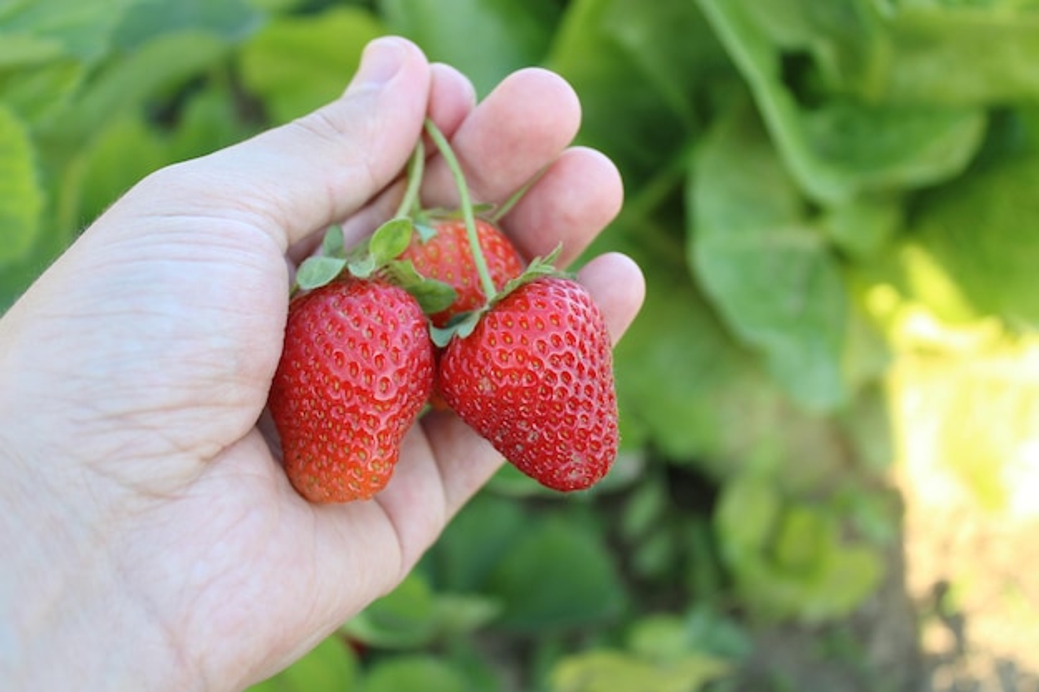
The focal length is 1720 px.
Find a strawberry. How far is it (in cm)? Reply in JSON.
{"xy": [349, 385], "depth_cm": 34.3}
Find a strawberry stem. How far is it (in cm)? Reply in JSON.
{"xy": [465, 208], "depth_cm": 36.3}
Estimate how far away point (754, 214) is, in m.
0.543
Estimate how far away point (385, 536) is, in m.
0.387
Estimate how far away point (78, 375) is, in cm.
33.6
